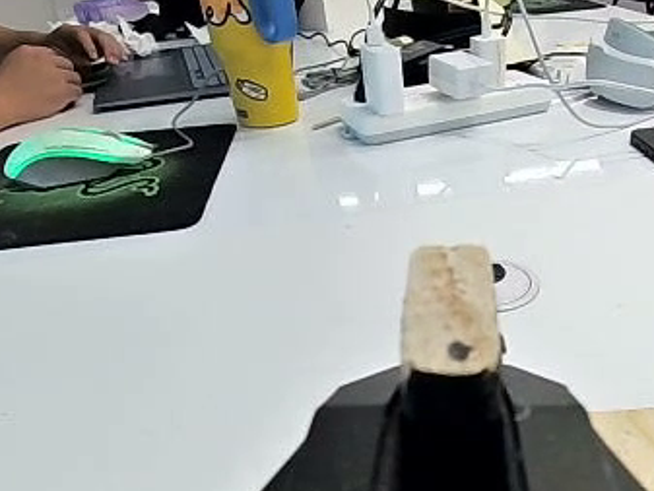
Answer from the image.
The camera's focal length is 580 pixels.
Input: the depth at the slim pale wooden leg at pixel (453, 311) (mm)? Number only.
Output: 71
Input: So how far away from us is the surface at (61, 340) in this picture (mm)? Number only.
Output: 353
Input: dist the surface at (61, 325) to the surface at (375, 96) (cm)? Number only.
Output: 35.6
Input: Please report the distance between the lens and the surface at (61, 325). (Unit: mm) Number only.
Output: 369
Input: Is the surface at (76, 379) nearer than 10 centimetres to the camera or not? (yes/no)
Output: no
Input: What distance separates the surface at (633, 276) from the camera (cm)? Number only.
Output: 31.7
